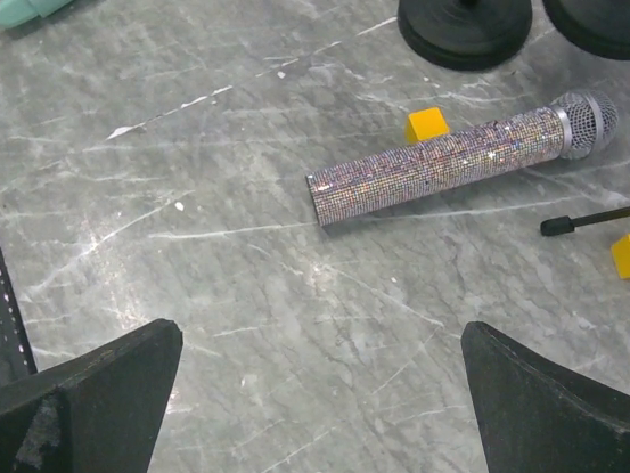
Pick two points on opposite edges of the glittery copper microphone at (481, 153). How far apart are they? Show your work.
Actual size ≈ 22.4 cm
Endpoints: (314, 206), (617, 111)
Apparent size = √((617 - 314)² + (206 - 111)²) = 318 px
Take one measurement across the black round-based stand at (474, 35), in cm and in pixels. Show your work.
Actual size ≈ 10.5 cm
Endpoints: (402, 35), (528, 35)
Apparent size = 528 - 402 = 126 px
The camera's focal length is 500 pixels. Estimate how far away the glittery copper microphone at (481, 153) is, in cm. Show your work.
Distance = focal length · actual size / apparent size = 500 · 22.4 / 318 = 35.2 cm
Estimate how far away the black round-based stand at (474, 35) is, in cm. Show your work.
Distance = focal length · actual size / apparent size = 500 · 10.5 / 126 = 41.7 cm
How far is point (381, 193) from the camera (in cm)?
34.7
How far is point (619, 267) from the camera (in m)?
0.35
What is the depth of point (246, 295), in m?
0.35
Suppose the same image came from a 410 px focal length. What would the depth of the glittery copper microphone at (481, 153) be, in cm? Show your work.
Distance = focal length · actual size / apparent size = 410 · 22.4 / 318 = 28.9 cm
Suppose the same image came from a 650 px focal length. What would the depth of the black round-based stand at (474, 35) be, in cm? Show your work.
Distance = focal length · actual size / apparent size = 650 · 10.5 / 126 = 54.2 cm
